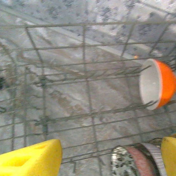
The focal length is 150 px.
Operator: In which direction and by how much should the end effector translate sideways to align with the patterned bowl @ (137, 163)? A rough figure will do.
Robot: 0.05 m right.
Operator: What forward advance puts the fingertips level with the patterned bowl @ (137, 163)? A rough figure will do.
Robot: 0.10 m.
